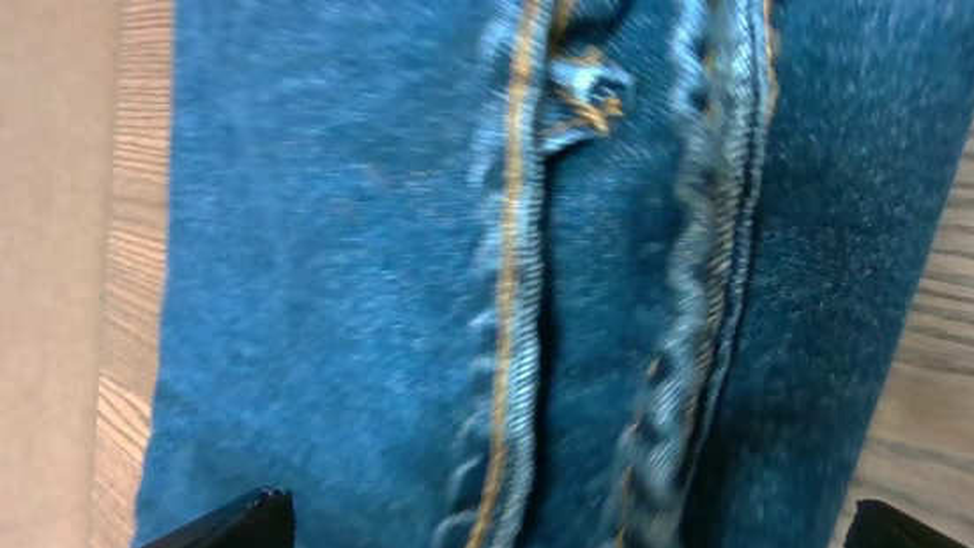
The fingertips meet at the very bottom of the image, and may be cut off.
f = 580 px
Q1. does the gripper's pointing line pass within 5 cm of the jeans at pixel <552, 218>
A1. Yes

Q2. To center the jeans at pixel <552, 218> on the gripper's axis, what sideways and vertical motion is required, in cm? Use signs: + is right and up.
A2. -0.4, 2.5

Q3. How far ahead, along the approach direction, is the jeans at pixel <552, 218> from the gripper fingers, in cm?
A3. 9.2

